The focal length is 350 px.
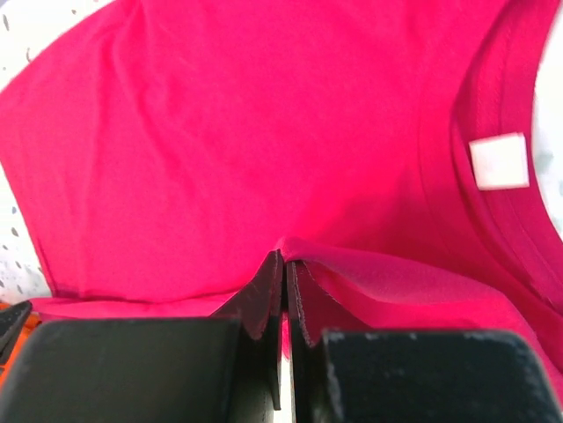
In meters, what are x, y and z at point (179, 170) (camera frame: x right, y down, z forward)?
(-0.097, -0.041, 0.307)

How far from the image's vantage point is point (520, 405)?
0.095 feet

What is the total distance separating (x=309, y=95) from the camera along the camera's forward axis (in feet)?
0.77

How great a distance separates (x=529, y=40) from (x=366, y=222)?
13.0 centimetres

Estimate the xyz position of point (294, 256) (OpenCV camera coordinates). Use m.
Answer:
(0.002, 0.015, 0.134)

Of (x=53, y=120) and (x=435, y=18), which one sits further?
(x=53, y=120)

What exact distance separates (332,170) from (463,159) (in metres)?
0.08

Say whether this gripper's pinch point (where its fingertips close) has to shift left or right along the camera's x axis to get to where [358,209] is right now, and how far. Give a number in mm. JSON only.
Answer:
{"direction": "right", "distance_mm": 48}

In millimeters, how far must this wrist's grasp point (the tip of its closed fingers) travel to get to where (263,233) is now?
132

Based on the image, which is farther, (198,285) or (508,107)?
(198,285)

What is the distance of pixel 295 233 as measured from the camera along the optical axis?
265 millimetres

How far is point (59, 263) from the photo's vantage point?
1.524 feet

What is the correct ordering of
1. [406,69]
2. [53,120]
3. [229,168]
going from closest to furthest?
[406,69] < [229,168] < [53,120]

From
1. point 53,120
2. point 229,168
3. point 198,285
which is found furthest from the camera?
point 53,120

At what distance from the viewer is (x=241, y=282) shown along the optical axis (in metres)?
0.31

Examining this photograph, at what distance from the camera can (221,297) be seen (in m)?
0.32

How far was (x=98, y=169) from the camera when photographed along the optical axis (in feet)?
1.20

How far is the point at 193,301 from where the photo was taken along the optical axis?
1.129 ft

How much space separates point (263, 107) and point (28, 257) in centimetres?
47.0

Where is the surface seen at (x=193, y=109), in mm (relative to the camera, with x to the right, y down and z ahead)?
(-78, -87, 281)

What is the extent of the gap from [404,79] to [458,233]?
0.10 meters

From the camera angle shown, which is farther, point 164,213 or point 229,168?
point 164,213

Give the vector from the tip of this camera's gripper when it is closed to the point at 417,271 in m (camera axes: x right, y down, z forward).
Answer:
(0.074, 0.013, 0.046)

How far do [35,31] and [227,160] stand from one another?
278mm

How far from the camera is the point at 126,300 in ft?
1.34

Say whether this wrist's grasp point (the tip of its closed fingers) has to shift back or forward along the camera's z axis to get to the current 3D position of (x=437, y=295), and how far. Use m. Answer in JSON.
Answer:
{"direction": "forward", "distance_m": 0.052}

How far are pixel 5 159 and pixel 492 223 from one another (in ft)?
1.86
